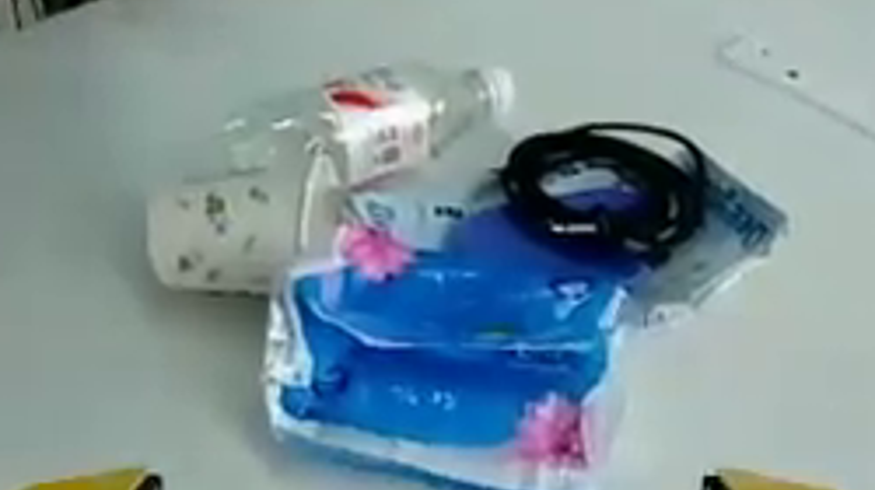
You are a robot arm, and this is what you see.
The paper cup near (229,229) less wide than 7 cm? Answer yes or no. yes
